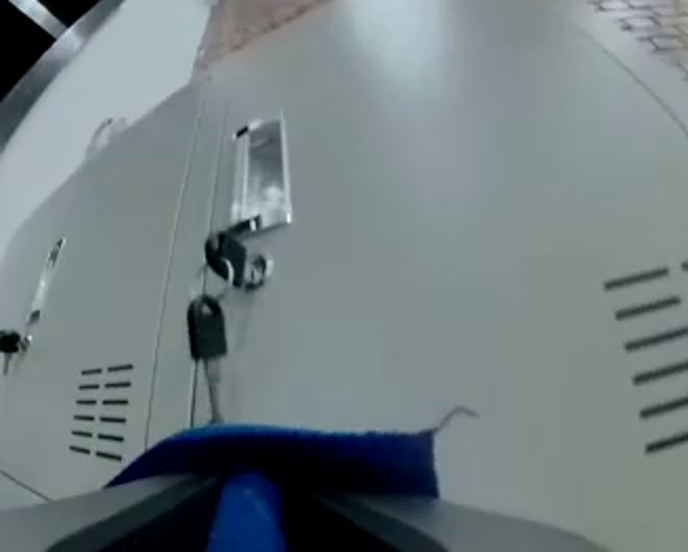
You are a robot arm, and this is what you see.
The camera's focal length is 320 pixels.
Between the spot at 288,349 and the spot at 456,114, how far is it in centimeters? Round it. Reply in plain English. The straight-line distance between the spot at 456,114 and the spot at 288,349 is 14 cm.
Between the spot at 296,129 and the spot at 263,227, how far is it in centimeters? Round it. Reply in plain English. The straight-line distance between the spot at 263,227 and the spot at 296,129 is 8 cm.
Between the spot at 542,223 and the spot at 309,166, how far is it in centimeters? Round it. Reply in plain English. The straight-line distance between the spot at 309,166 and the spot at 542,223 is 12 cm.
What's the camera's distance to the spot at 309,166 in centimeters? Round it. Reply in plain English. From where the picture was taken, the spot at 309,166 is about 18 cm away.
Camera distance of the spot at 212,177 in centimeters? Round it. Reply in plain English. The camera sees the spot at 212,177 at a depth of 20 cm.
